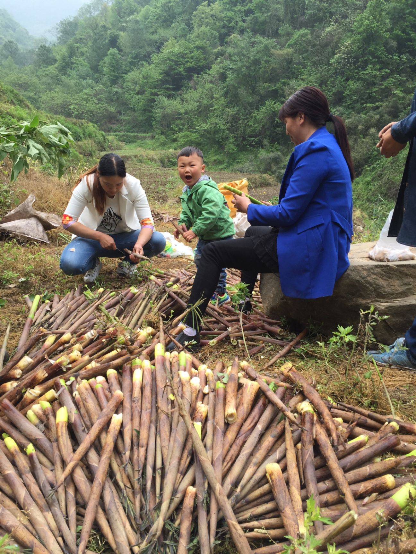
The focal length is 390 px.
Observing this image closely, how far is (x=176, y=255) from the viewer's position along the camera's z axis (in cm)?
529

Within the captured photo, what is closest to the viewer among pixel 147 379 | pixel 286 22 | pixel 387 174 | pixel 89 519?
pixel 89 519

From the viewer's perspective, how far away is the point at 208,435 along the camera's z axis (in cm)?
163

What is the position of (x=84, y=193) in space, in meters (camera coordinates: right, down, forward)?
(-1.16, -0.79, 3.64)

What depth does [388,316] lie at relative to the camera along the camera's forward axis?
2.45m

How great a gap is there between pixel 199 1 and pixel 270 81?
96.5ft

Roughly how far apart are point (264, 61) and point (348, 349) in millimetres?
32723

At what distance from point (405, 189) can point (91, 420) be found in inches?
86.5

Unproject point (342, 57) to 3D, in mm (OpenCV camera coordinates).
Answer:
(8366, -13697, 24141)

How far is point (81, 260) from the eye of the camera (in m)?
3.75

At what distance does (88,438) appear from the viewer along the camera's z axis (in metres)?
1.58

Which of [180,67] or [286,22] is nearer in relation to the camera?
[286,22]

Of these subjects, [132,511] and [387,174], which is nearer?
[132,511]

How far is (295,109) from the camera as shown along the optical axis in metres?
2.54

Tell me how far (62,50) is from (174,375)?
222ft

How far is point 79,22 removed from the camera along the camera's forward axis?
69.9 m

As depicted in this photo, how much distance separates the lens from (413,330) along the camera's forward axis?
2.29 meters

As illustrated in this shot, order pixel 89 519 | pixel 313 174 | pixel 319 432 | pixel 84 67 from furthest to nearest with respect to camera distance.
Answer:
pixel 84 67 → pixel 313 174 → pixel 319 432 → pixel 89 519

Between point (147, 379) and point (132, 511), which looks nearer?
point (132, 511)

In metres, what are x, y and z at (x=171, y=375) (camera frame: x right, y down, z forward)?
(-0.19, 0.51, 1.99)

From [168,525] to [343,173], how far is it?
2.18 m

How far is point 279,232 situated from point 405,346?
1070mm

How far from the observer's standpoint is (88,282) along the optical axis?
389 centimetres
